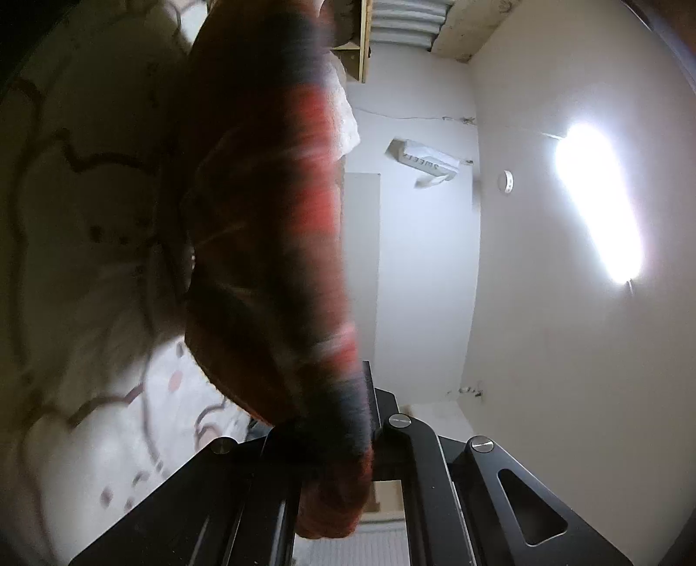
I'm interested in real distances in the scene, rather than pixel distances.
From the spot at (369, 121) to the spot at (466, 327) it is 128.2 centimeters.
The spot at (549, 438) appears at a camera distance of 71.5 centimeters.
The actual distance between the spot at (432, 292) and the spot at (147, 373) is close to 137.8 centimeters.
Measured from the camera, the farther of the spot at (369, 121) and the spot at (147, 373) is the spot at (369, 121).
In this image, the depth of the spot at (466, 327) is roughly 149.3 centimeters.
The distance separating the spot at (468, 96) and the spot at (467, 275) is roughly 106.3 centimeters.
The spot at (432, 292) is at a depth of 143.4 centimeters.
